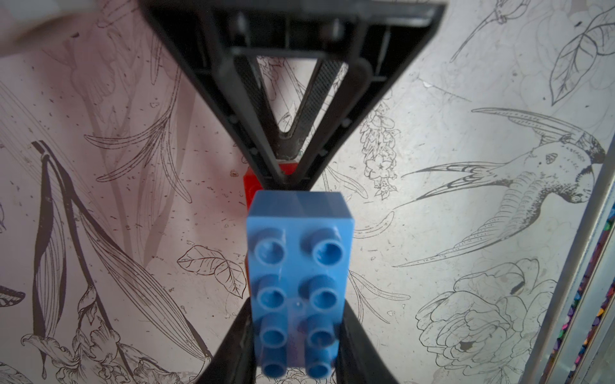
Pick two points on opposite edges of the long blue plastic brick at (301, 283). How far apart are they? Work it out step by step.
Real span ≈ 3.0 cm
Edge pixels: (250, 282), (345, 285)
Span in pixels = sqrt((345 - 250)^2 + (285 - 282)^2) = 95 px
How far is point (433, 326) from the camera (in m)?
0.218
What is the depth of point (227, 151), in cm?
16.0
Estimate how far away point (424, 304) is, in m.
0.208
